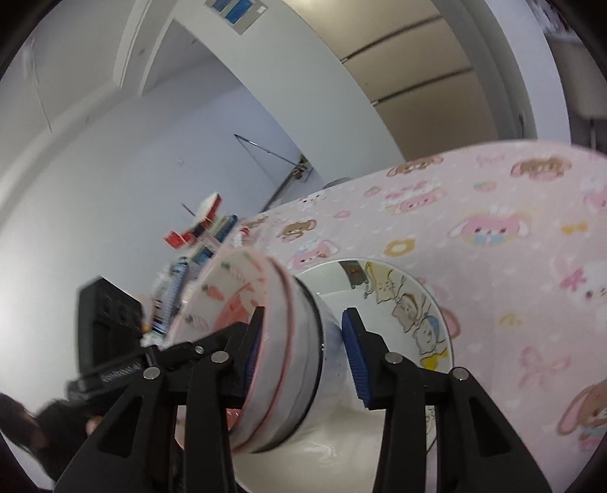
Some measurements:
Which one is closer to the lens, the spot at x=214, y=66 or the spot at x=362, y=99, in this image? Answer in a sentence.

The spot at x=362, y=99 is closest.

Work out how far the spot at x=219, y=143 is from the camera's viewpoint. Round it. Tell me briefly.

9 ft from the camera.

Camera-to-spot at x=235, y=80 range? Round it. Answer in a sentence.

I'd say 9 ft.

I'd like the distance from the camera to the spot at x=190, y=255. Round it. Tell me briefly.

Estimated at 2 ft.

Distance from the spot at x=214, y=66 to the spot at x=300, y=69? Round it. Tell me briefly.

Roughly 8 ft.

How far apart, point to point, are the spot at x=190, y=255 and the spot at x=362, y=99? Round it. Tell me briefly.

Close to 5 ft.

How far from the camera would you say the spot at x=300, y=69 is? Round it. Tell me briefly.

Roughly 4 ft.

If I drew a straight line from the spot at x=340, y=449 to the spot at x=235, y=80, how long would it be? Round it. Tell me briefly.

Estimated: 13 ft.

